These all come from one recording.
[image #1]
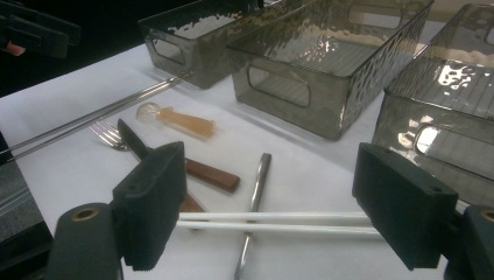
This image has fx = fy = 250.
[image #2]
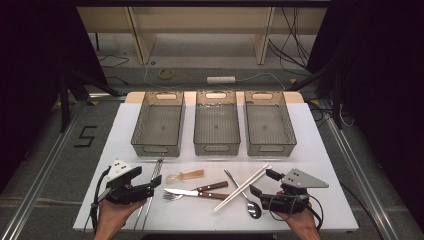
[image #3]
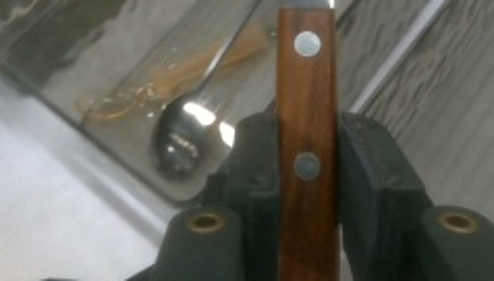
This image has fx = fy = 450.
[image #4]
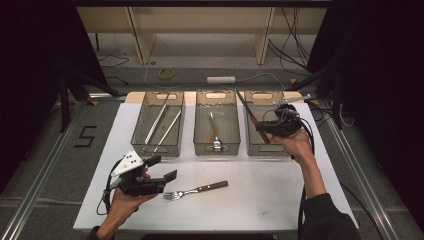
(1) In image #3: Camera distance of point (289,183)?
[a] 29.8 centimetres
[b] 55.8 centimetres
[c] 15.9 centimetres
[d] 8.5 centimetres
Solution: [d] 8.5 centimetres
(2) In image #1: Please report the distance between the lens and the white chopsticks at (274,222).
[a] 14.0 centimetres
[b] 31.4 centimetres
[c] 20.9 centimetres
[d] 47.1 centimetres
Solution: [c] 20.9 centimetres
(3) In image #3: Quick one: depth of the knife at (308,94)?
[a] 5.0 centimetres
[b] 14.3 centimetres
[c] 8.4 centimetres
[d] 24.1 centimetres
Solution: [c] 8.4 centimetres
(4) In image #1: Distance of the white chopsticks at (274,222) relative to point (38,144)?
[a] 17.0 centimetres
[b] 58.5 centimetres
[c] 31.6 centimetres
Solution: [c] 31.6 centimetres
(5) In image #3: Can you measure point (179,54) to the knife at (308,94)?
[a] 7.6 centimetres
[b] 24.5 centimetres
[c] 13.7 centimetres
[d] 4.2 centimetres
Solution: [b] 24.5 centimetres
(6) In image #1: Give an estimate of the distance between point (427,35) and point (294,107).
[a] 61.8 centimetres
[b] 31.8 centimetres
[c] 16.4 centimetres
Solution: [b] 31.8 centimetres
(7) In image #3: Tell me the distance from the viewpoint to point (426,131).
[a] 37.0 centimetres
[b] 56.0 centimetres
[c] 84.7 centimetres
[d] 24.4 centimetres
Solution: [d] 24.4 centimetres
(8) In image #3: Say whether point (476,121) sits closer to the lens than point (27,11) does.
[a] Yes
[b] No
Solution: [a] Yes
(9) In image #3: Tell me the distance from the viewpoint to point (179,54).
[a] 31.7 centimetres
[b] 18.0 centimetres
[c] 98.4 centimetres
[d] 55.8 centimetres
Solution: [a] 31.7 centimetres
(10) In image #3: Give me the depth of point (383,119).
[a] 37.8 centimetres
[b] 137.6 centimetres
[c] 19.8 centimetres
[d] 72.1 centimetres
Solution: [c] 19.8 centimetres
